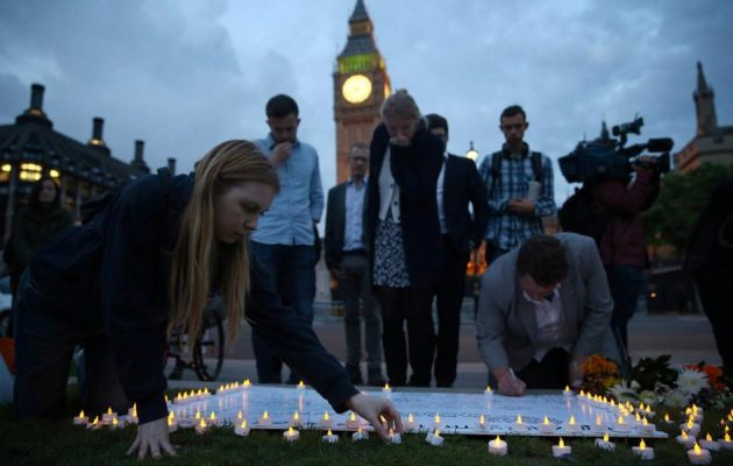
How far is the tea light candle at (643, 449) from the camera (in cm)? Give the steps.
Opposite edges: (638, 443), (653, 458)
Actual size ≈ 7.6 cm
Size in the image = √((653 − 638)² + (458 − 443)²) = 21 px
Focal length ≈ 540 px
Distance from the camera = focal length × actual size ÷ size in the image = 540 × 7.6 ÷ 21 = 195.4 cm
